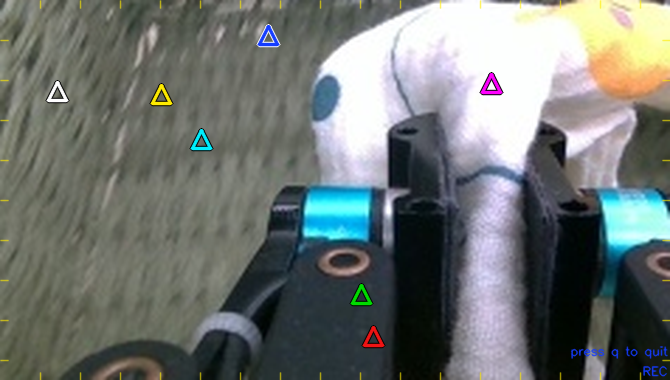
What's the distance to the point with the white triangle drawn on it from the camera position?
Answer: around 220 millimeters
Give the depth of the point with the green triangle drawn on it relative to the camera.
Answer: around 66 millimeters
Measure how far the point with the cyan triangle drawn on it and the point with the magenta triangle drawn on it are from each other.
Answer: around 186 millimeters
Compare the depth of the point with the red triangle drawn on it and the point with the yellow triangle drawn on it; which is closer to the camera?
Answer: the point with the red triangle drawn on it
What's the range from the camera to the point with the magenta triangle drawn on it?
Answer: around 96 millimeters
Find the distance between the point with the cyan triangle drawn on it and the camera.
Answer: around 264 millimeters
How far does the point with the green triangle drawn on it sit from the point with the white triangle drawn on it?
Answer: around 187 millimeters
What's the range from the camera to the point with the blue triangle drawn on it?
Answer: around 293 millimeters
